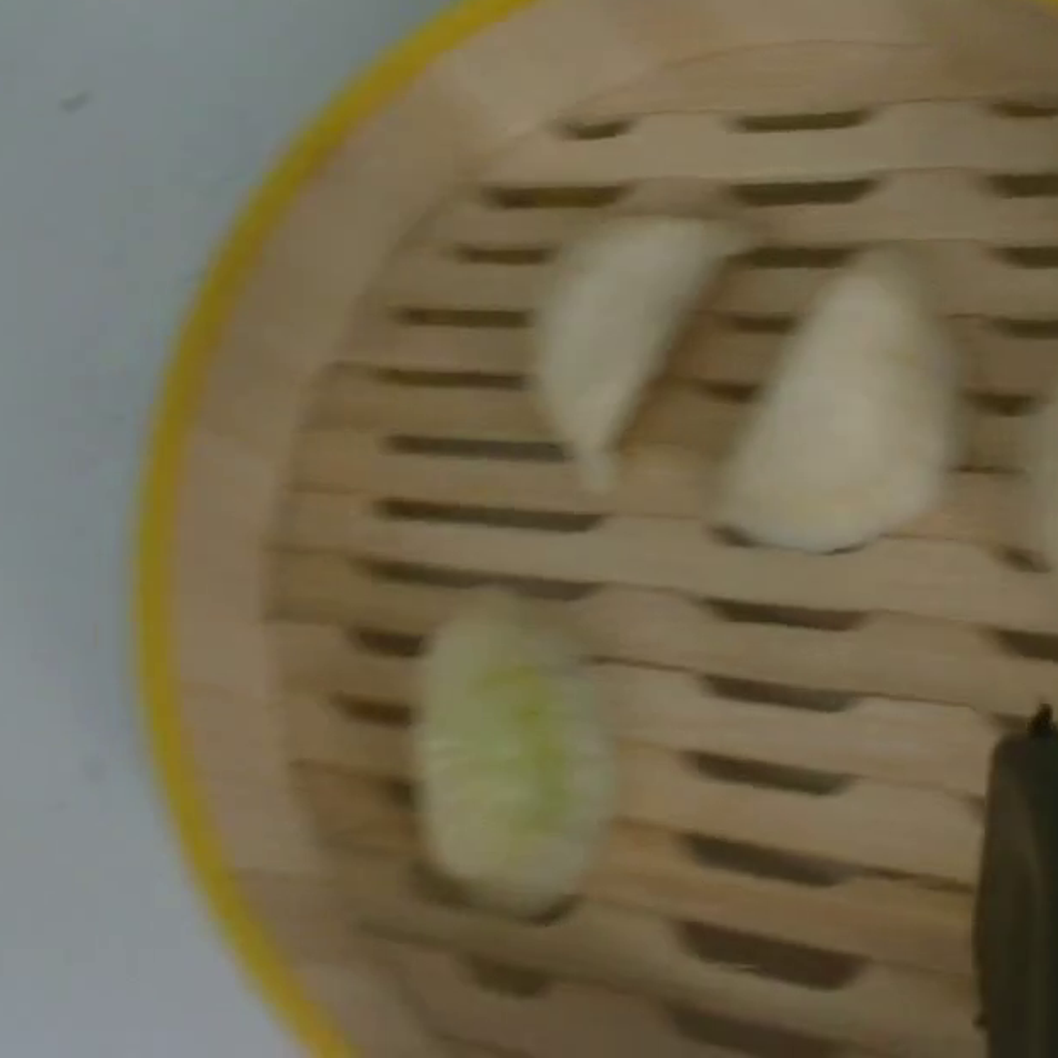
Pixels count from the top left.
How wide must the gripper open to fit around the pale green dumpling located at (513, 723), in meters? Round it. 0.04 m
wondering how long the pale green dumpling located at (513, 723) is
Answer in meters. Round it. 0.06 m
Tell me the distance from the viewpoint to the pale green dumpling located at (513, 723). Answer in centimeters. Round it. 28 cm
